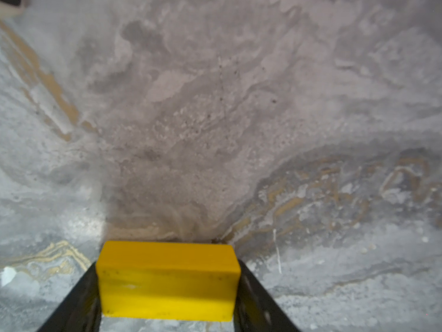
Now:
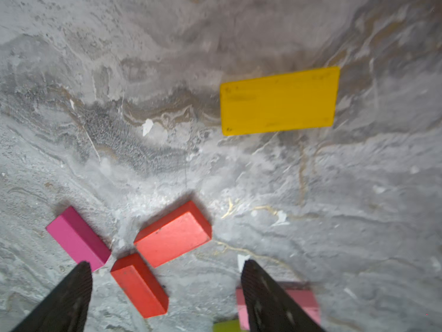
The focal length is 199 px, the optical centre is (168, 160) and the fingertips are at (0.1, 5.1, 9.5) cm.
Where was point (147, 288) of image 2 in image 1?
out of view
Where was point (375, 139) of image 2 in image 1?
[279, 300]
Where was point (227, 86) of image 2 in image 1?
[105, 268]
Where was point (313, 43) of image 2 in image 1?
[215, 206]
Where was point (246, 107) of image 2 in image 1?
[132, 290]
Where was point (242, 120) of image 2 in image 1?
[125, 304]
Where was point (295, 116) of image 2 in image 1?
[191, 310]
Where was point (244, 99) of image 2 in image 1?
[128, 284]
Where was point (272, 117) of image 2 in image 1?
[163, 307]
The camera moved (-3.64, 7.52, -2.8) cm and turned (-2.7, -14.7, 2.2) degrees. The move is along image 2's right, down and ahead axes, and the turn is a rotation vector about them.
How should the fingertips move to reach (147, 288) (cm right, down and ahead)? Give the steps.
Same point in image 1: out of view, so can't triangulate
Estimated depth ≈ 18.3 cm
Right of the camera ≈ -1.9 cm
Down from the camera ≈ 11.0 cm
Offset = (right, down, depth) - fingertips = (-1.9, 11.0, 18.3) - (0.1, 5.1, 9.5) = (-2.0, 5.9, 8.8) cm
Between the fingers? no
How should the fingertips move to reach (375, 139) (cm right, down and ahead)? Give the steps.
Same point in image 1: (279, 300)
Lens distortion: small
Without the rotation = (279, 300) rotated by (2.7, 14.7, -2.2) degrees = (360, 308)
Shift in y = 308 - 139 = 169 px
Pixels from centre = 308 - 160 = 148 px
Depth = (focal length × move down - pixels from centre × move ahead) / shift = (199 × 7.52 - 148 × (-2.8)) / 169 = (1496.48 - (-414.4)) / 169 = 1910.88 / 169 = 11.3 cm
Right of the camera = (x - centre x) × depth / focal length = (375 - 168) × 11.3 / 199 = 11.8 cm
Down from the camera = (y - centre y) × depth / focal length = (139 - 160) × 11.3 / 199 = -1.2 cm
Offset = (right, down, depth) - fingertips = (11.8, -1.2, 11.3) - (0.1, 5.1, 9.5) = (11.7, -6.3, 1.8) cm
Between the fingers? no
